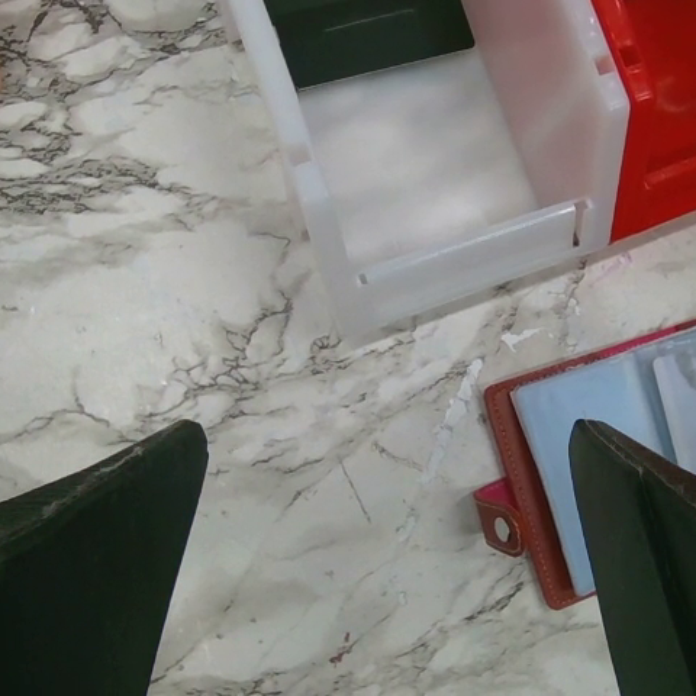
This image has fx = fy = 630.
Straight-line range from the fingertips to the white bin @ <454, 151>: 18 cm.
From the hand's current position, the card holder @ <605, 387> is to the right.
